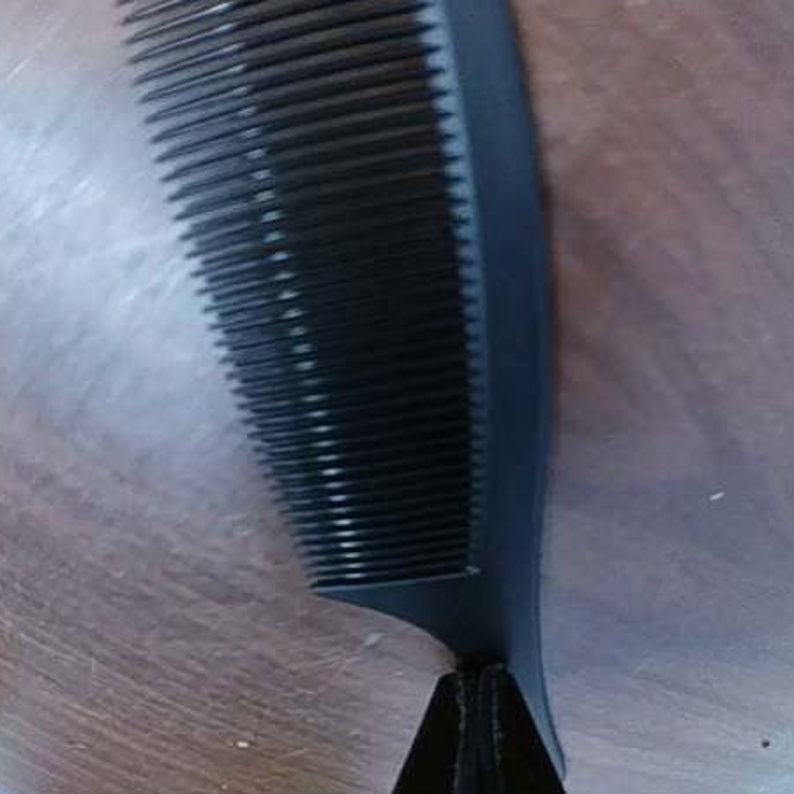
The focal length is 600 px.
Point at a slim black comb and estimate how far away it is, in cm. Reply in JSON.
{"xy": [339, 115], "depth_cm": 4.9}
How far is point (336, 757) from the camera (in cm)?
11.1
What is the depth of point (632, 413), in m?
0.067
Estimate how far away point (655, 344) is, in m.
0.063
